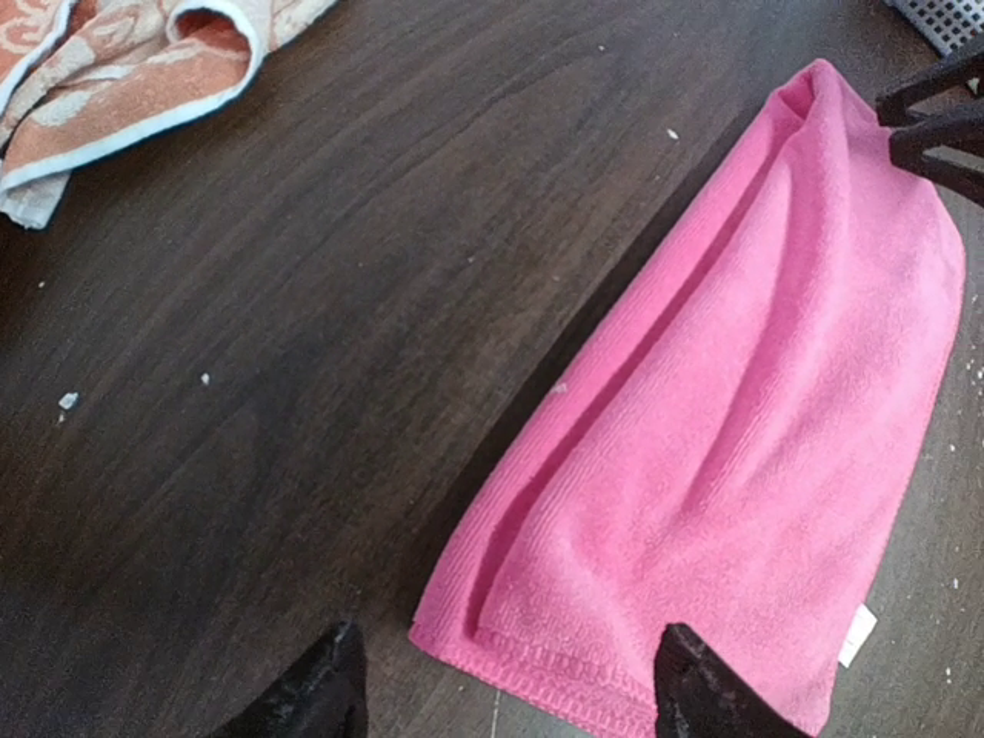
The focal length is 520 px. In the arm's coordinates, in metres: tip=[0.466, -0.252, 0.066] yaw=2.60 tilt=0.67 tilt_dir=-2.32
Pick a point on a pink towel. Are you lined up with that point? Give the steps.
Pink towel: pixel (709, 475)
Spot straight below the gripper: (487, 613)
Offset right in the picture ~ 0.069 m
Offset up in the picture ~ 0.038 m
Picture right, in the arm's axes = (cos(yaw), sin(yaw)) = (cos(2.60), sin(2.60)) = (-0.857, 0.516)
Picture up, in the arm's axes = (-sin(yaw), cos(yaw)) = (-0.516, -0.857)
Move = offset right * picture right + offset up * picture up = 0.069 * (-0.857, 0.516) + 0.038 * (-0.516, -0.857) = (-0.079, 0.003) m
Goal = tip + move = (0.466, -0.252) + (-0.079, 0.003) = (0.387, -0.249) m
Distance to move = sqrt((-0.079)**2 + 0.003**2) = 0.079 m
Lined up (within 0.02 m)? 0.079 >= 0.02, so no
